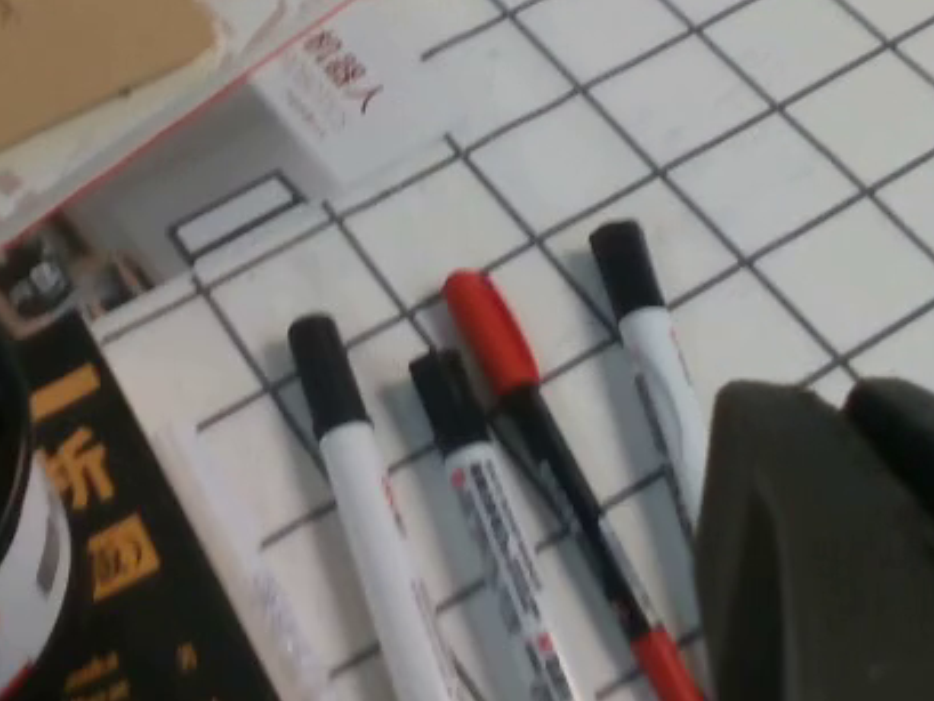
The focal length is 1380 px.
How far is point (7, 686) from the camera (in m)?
0.298
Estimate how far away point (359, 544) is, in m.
0.365
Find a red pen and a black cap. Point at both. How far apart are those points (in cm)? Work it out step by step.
Red pen: at (480, 313), depth: about 40.2 cm
Black cap: at (617, 245), depth: about 40.8 cm
Offset across the image: about 4.5 cm
Depth offset = 40.8 - 40.2 = 0.6 cm
Distance = sqrt(offset across the image^2 + depth offset^2) = sqrt(4.5^2 + 0.6^2) = 4.5 cm
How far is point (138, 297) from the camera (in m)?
0.420
